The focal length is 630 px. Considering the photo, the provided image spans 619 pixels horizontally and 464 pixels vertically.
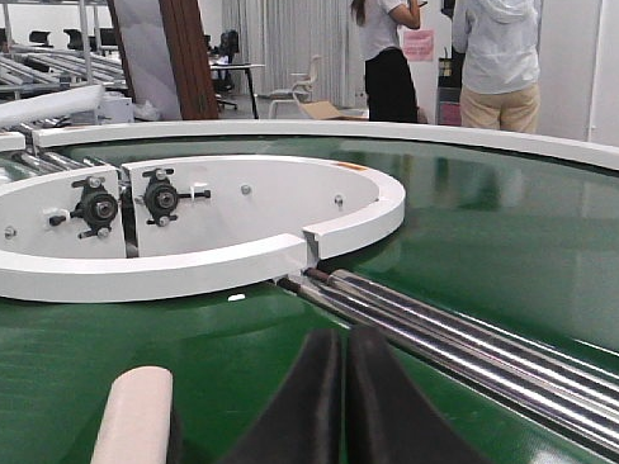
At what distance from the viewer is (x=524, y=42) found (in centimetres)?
275.8

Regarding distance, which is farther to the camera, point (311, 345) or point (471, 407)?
point (471, 407)

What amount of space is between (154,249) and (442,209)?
0.53 meters

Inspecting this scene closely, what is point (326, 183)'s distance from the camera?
3.606ft

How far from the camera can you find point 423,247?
78.7cm

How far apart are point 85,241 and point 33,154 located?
519 mm

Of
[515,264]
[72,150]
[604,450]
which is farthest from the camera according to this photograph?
[72,150]

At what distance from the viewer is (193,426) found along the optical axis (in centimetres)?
44.2

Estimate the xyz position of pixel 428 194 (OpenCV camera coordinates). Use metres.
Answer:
(0.201, -0.063, 1.047)

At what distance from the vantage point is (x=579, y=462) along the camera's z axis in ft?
1.26

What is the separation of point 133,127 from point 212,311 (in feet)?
3.73

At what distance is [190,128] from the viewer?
168.2 cm

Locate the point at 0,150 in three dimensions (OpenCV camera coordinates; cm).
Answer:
(-69.5, -18.6, 145.8)

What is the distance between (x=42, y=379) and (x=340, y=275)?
1.045ft

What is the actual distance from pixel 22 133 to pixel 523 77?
7.008 ft

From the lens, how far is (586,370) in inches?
19.46

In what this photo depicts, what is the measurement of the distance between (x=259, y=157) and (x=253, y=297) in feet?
1.85

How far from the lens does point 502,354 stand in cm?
52.1

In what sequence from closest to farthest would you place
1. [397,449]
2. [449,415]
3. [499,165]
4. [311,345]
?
[397,449]
[311,345]
[449,415]
[499,165]

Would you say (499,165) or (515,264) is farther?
(499,165)

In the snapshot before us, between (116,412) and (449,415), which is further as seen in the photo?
(449,415)

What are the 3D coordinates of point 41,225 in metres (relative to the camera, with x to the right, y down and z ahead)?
(-0.411, -0.011, 0.991)

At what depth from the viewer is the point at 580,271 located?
0.70m
